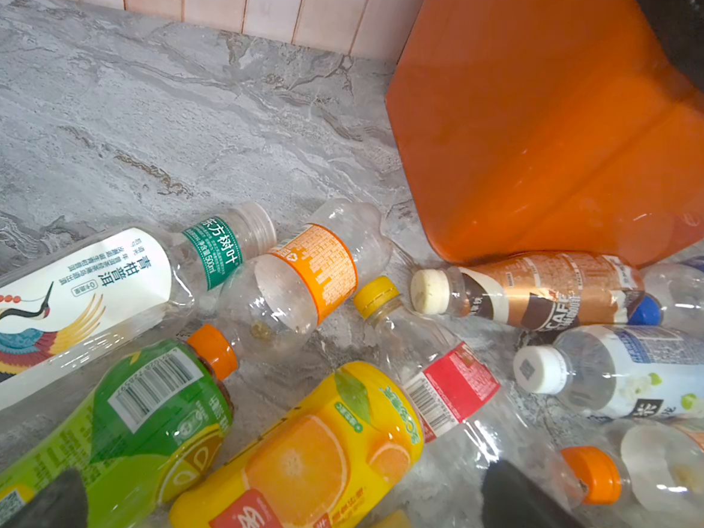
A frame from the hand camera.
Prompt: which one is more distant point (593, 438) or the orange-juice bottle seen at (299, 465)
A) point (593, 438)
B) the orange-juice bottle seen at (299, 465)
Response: A

